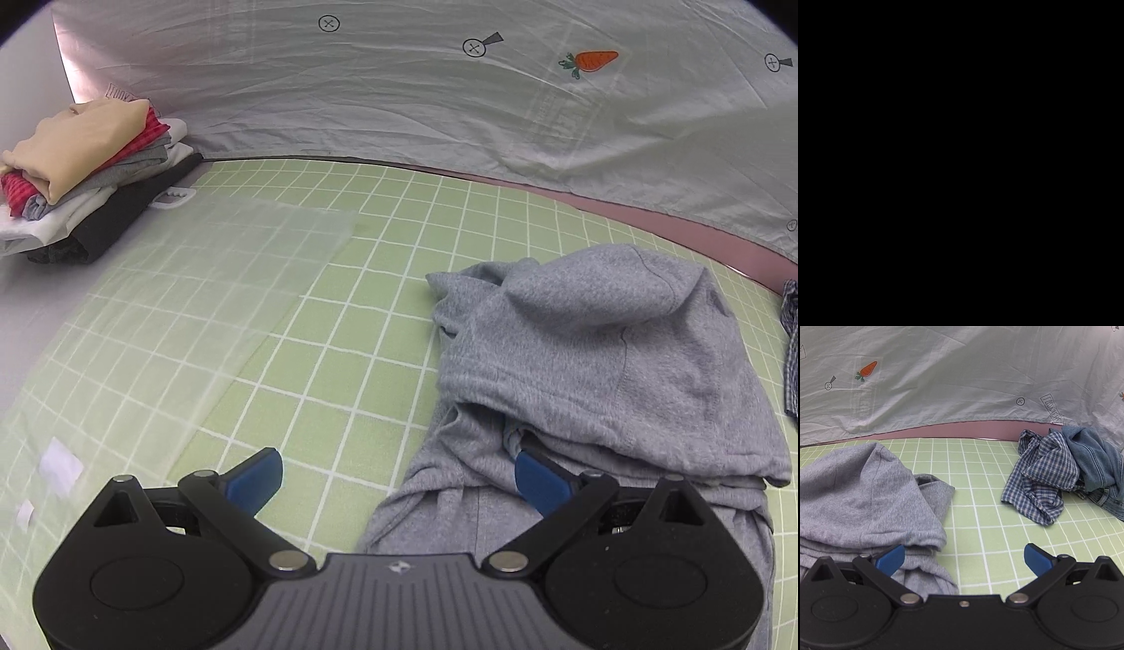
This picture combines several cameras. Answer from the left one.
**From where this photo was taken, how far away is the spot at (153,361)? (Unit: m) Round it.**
Roughly 0.27 m.

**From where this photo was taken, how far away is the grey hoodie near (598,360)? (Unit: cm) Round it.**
Somewhere near 23 cm.

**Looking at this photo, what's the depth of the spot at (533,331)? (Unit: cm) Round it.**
The depth is 23 cm.

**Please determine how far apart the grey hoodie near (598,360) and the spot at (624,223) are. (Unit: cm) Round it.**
Around 33 cm.

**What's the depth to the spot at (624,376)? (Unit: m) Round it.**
The camera is 0.22 m from the spot at (624,376).

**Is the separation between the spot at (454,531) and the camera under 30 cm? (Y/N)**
Y

